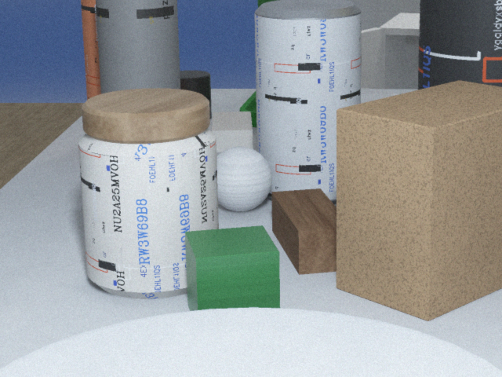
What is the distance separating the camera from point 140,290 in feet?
1.78

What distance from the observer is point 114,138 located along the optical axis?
0.53m

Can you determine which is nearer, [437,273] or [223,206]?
[437,273]

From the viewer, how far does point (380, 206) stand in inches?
20.64

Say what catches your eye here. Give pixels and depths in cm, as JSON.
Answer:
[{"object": "block", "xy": [306, 229], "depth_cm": 57.5}, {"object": "box", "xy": [421, 198], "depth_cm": 50.4}]

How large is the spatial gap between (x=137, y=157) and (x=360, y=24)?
8.40 inches

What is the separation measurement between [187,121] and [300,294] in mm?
104

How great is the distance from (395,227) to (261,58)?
0.644 ft

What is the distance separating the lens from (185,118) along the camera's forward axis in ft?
1.74

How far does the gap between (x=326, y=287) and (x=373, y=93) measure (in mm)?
313

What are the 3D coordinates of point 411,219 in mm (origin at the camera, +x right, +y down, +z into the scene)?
(74, 14, 512)

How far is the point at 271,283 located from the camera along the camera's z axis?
1.660ft

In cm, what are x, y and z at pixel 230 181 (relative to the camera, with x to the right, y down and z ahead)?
(-1.2, -0.4, 66.4)

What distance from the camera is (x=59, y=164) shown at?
2.626 feet

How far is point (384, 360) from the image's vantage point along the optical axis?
44.5 centimetres

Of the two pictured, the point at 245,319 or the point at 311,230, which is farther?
the point at 311,230

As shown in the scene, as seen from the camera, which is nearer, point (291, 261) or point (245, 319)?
point (245, 319)

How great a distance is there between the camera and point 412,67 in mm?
2207
